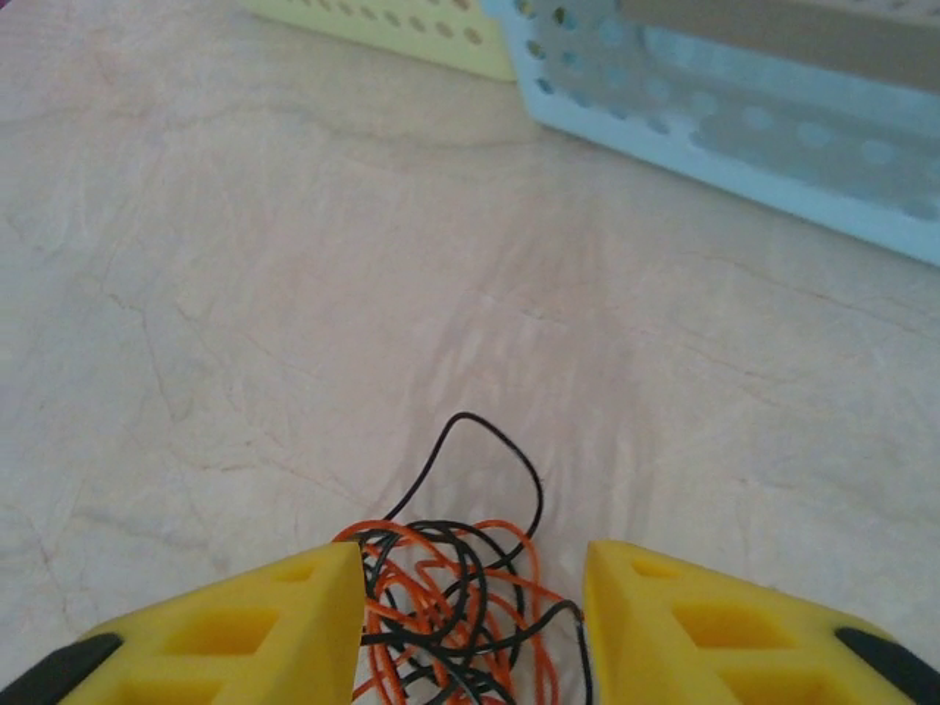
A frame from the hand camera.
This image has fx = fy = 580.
1. State whether the light blue basket at pixel (837, 150) appears to the left or right of the gripper in the photo.
right
2. If the yellow basket at pixel (448, 33) stays put, does the light blue basket at pixel (837, 150) need a nudge closer to the camera or farther from the camera to meet it?
farther
3. If the robot picked up the yellow basket at pixel (448, 33), would it need to carry it left or right to reach the light blue basket at pixel (837, 150)?
right
4. Down or up in the picture: which way must the light blue basket at pixel (837, 150) go to end up at the yellow basket at pixel (448, 33)?
up
